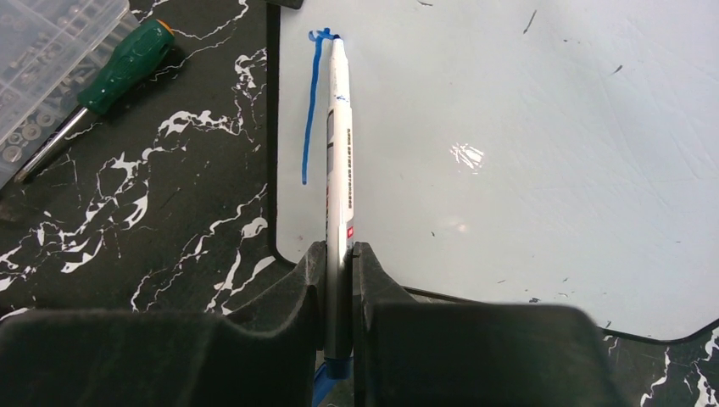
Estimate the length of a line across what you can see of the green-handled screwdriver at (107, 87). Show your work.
Real size ≈ 15.4 cm
Endpoints: (29, 174), (166, 24)
Apparent size = √((166 − 29)² + (174 − 24)²) = 203 px
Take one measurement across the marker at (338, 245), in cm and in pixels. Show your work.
Real size ≈ 12.3 cm
Endpoints: (337, 378), (342, 41)
Apparent size = √((342 − 337)² + (378 − 41)²) = 337 px
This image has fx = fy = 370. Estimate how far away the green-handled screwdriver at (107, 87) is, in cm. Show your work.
Depth = focal length × real size / apparent size = 370 × 15.4 / 203 = 28.1 cm
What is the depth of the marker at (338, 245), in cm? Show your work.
Depth = focal length × real size / apparent size = 370 × 12.3 / 337 = 13.5 cm
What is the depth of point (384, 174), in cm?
19.2
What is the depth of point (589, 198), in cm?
18.4
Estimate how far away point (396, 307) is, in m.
0.035
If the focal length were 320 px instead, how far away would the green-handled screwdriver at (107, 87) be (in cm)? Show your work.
Depth = focal length × real size / apparent size = 320 × 15.4 / 203 = 24.3 cm
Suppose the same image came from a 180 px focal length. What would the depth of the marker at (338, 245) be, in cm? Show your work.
Depth = focal length × real size / apparent size = 180 × 12.3 / 337 = 6.6 cm
